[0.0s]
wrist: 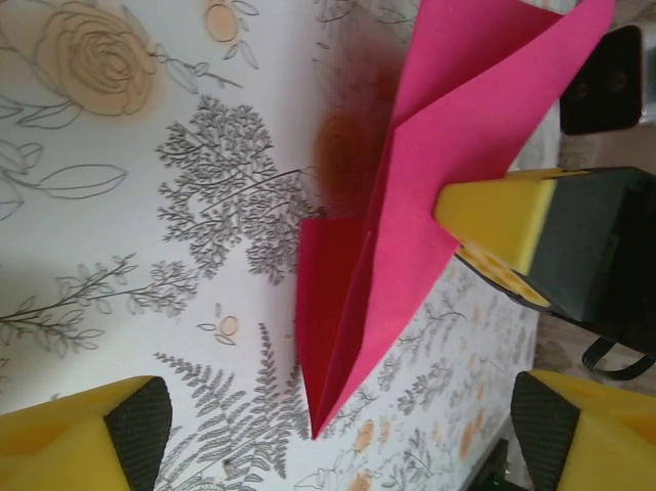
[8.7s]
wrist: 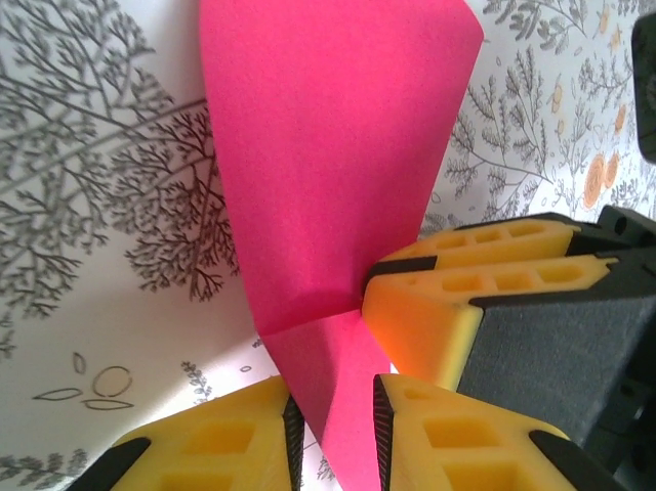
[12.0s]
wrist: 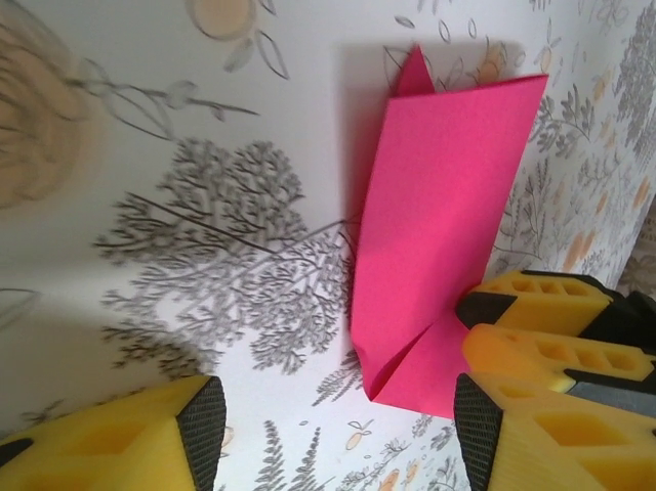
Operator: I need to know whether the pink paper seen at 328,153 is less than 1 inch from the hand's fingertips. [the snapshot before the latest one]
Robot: Nope
